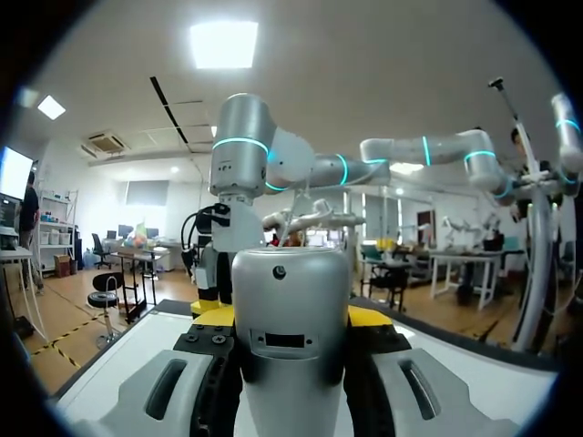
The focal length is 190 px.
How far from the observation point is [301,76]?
5.328ft

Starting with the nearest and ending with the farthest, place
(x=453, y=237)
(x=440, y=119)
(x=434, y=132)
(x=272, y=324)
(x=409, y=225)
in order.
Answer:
(x=272, y=324), (x=440, y=119), (x=434, y=132), (x=453, y=237), (x=409, y=225)

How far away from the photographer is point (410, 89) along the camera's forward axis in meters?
1.512

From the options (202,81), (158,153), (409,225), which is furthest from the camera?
(409,225)

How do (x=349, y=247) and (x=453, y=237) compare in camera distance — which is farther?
(x=453, y=237)

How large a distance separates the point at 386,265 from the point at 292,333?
2129 millimetres

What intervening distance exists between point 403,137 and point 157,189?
5.415m

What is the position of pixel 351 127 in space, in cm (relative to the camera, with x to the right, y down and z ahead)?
(83.3, -148.6, 256.7)

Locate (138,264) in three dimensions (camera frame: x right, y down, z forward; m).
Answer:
(-3.163, 0.792, 2.877)

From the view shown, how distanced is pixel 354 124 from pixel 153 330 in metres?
3.031

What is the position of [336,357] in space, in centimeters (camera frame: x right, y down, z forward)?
(1.8, 5.7, 6.8)

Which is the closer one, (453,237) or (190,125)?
(190,125)

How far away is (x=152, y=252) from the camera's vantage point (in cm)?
152.1

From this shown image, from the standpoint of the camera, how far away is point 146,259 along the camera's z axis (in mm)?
1384

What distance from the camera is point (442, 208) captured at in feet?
12.072

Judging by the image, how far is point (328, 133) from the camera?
2.831m

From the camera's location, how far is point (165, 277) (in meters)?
3.453

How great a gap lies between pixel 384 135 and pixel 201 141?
10.306 feet

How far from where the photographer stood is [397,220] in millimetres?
4524

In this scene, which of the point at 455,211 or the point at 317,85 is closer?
the point at 317,85

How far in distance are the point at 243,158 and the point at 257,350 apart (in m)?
0.264

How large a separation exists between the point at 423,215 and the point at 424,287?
6.242ft

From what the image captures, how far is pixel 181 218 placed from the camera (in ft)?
13.118
